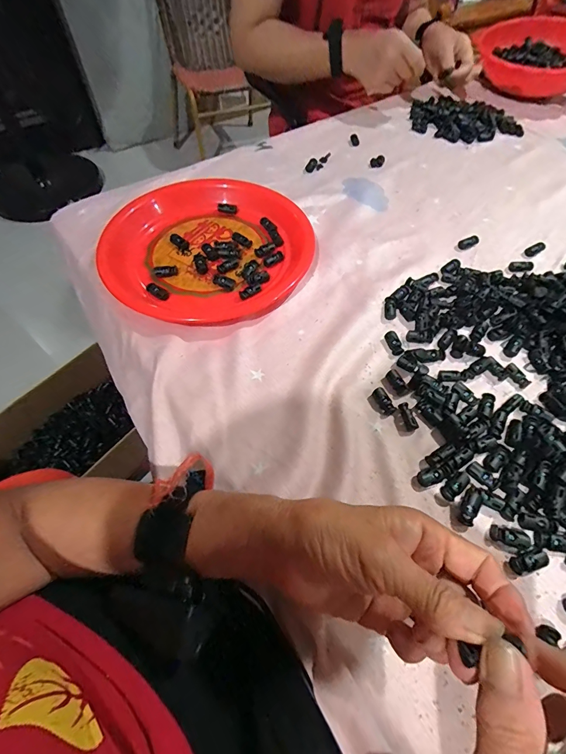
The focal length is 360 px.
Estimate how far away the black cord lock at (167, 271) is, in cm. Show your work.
Opposite edges: (153, 272), (178, 271)
Real size ≈ 3.1 cm
Size in the image = √((178 − 153)² + (272 − 271)²) = 25 px
Distance = focal length × real size / size in the image = 360 × 3.1 / 25 = 44.6 cm
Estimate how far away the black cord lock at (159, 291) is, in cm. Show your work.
Opposite edges: (147, 285), (168, 299)
Real size ≈ 3.0 cm
Size in the image = √((168 − 147)² + (299 − 285)²) = 25 px
Distance = focal length × real size / size in the image = 360 × 3.0 / 25 = 43.2 cm
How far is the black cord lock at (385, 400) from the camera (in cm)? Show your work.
Opposite edges: (375, 388), (391, 415)
Real size ≈ 3.0 cm
Size in the image = √((391 − 375)² + (415 − 388)²) = 31 px
Distance = focal length × real size / size in the image = 360 × 3.0 / 31 = 34.8 cm
